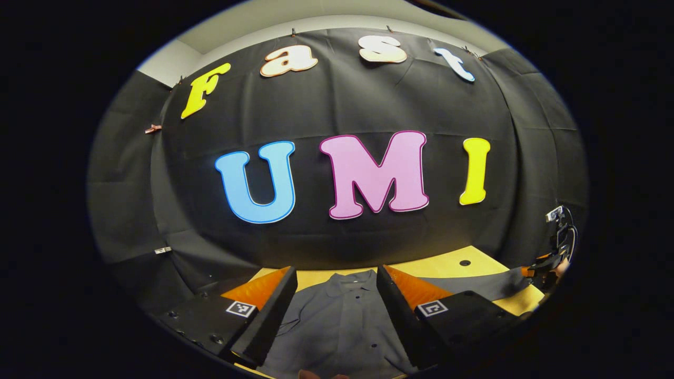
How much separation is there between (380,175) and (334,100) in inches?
13.39

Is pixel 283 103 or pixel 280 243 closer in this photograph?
pixel 283 103

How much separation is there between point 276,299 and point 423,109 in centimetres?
67.7

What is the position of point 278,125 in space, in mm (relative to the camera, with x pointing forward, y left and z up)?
(526, 206, 275)

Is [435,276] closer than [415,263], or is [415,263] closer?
[435,276]

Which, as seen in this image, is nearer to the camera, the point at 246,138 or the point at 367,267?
the point at 246,138

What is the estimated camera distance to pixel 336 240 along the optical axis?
2.023 ft

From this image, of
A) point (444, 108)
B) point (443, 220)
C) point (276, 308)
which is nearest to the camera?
point (276, 308)

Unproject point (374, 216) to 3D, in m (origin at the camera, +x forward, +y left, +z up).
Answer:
(0.582, -0.135, -0.091)

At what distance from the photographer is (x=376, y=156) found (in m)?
0.531

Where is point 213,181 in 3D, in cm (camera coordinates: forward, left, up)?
(55.9, 50.7, 5.5)

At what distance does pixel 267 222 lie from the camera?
599mm

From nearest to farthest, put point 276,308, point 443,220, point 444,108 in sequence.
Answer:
point 276,308, point 444,108, point 443,220

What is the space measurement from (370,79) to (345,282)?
2.847 feet

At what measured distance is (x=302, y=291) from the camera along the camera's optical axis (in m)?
0.533

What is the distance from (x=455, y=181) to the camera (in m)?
0.528

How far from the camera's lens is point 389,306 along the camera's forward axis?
0.294 feet

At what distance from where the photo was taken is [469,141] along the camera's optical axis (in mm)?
480

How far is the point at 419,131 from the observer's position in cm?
49.8

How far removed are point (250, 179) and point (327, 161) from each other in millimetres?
292

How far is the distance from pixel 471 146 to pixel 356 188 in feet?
1.673

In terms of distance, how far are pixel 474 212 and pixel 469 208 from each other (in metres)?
0.046

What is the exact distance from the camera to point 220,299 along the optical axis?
0.061 meters
